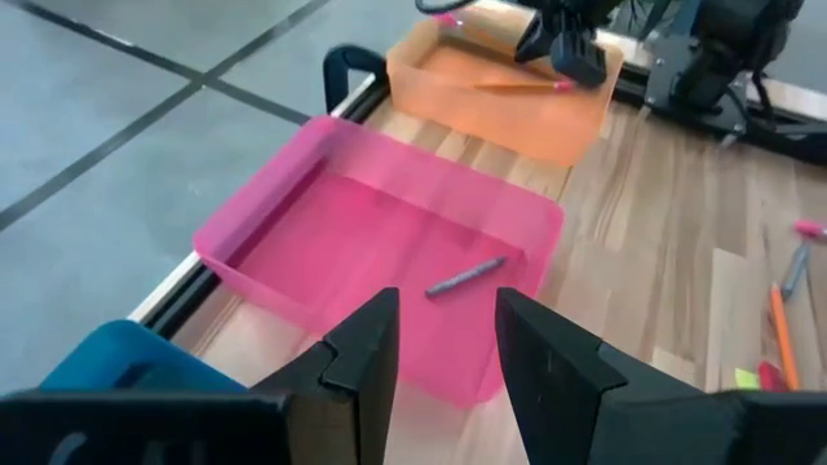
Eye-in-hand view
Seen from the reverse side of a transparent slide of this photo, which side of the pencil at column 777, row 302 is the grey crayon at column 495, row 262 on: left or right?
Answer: Right.
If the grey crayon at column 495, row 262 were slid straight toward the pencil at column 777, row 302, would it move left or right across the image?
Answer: Right.
